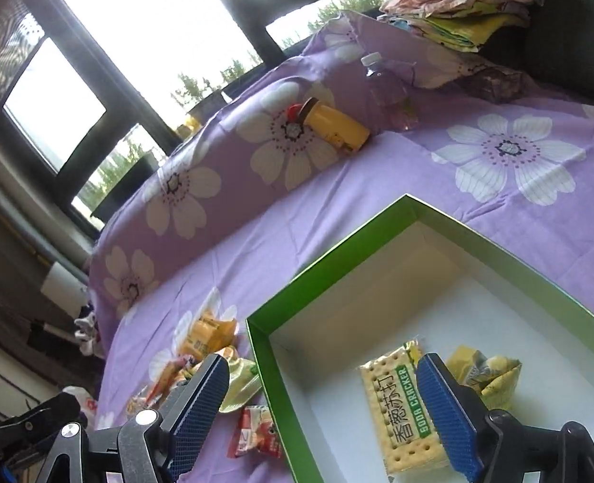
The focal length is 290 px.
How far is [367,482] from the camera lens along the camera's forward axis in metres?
0.159

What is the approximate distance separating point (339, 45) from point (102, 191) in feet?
4.228

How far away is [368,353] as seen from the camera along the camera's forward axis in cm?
24.4

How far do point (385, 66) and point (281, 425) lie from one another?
0.568 meters

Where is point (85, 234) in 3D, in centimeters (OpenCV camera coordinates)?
(-110.0, -7.3, 124.2)

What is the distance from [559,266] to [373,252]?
0.607ft

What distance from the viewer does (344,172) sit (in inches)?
19.38

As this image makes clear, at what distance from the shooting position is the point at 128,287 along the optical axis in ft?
2.341

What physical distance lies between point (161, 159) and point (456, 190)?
1299 millimetres

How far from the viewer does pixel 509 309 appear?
0.190 metres

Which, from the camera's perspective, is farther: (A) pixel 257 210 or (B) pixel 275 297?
(A) pixel 257 210

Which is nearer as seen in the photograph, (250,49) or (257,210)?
(257,210)

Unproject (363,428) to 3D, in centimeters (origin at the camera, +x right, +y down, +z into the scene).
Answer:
(5.1, 14.8, 19.5)

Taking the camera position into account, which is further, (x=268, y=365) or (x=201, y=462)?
(x=201, y=462)

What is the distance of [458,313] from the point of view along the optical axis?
0.715 feet

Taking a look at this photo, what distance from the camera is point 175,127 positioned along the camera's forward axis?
1176mm

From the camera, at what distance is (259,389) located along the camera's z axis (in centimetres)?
28.9

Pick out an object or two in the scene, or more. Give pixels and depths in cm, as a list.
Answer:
- soda cracker packet (400, 417): 17.1 cm
- small yellow wrapped snack (486, 372): 13.4 cm
- green box (278, 395): 20.5 cm
